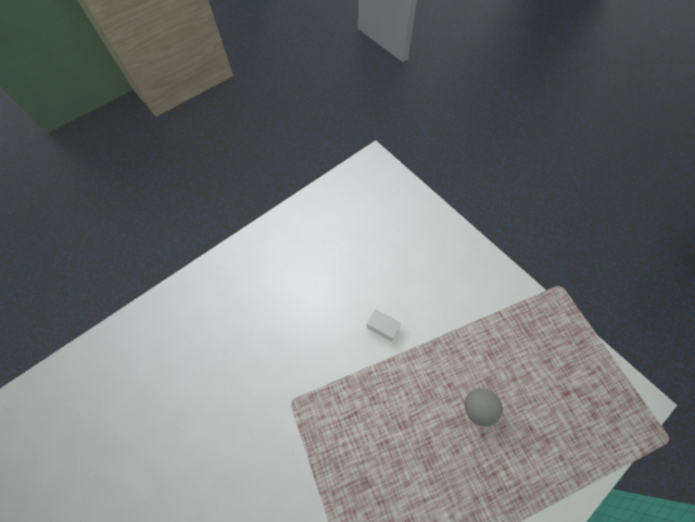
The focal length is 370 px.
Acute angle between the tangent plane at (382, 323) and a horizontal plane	1 deg
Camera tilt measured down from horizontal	65 deg
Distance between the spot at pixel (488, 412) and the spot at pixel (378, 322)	25.5 cm
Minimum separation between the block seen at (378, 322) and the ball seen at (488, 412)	17.2 cm
